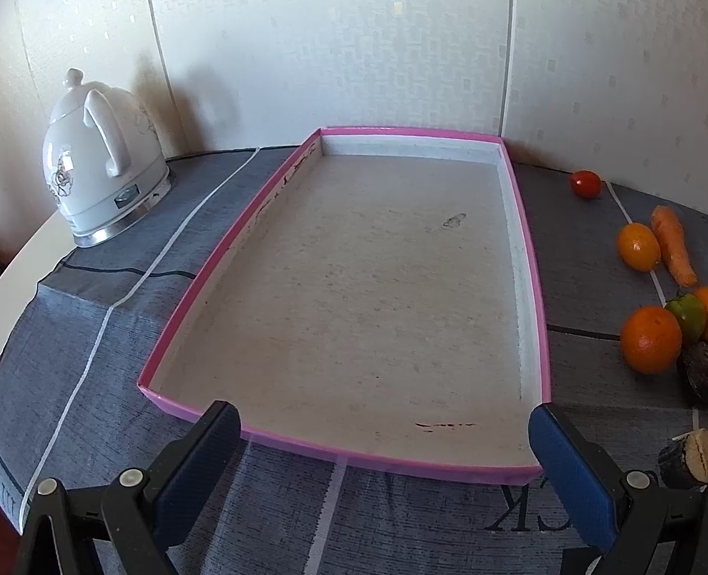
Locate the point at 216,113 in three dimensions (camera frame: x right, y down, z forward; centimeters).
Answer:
(-17.0, -21.2, 36.1)

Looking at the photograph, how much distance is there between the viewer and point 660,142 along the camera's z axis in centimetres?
22.3

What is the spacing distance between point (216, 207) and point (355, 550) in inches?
11.57

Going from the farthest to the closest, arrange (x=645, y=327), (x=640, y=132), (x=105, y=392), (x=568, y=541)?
(x=640, y=132) → (x=105, y=392) → (x=645, y=327) → (x=568, y=541)

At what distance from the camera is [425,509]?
0.400 feet

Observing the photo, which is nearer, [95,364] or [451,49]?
[95,364]

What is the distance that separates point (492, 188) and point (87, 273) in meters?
0.395

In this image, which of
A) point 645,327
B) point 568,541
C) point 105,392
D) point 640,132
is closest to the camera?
point 568,541

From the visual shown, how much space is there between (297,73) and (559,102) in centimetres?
26.0

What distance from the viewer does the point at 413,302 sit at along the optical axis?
0.654 ft

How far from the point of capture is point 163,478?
0.206 feet

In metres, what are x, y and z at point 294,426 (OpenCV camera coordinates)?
(-0.029, 0.066, 0.155)

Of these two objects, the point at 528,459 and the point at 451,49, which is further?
the point at 451,49

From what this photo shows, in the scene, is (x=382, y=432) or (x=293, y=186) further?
(x=293, y=186)

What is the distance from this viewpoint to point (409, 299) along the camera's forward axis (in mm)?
201

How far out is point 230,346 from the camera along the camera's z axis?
0.626 feet

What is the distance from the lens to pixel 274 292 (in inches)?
8.53

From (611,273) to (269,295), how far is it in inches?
9.34

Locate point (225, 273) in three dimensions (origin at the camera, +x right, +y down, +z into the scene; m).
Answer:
(-0.084, -0.010, 0.217)

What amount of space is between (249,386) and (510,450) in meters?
0.133

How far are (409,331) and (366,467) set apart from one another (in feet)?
0.259

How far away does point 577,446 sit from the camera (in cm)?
6.9

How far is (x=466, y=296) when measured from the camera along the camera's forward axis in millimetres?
198
